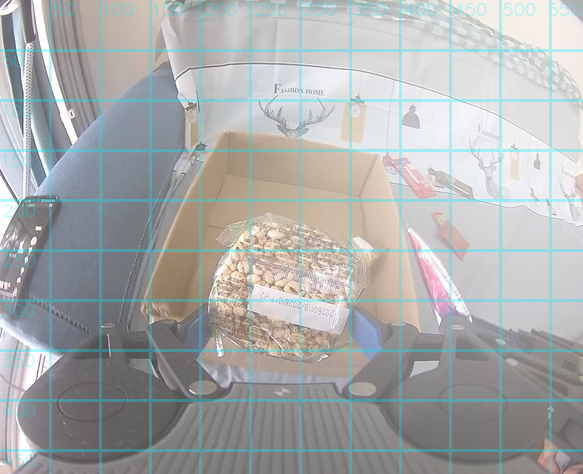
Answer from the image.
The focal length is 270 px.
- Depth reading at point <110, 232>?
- 30.1 cm
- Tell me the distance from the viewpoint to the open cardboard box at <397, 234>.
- 33.5 cm
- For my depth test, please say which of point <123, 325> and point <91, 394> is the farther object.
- Point <123, 325>
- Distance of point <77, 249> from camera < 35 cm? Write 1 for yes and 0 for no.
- 1
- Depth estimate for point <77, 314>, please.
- 22.5 cm
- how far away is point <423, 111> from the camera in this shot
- 60.6 cm
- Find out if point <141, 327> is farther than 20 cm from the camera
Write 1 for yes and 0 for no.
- 1
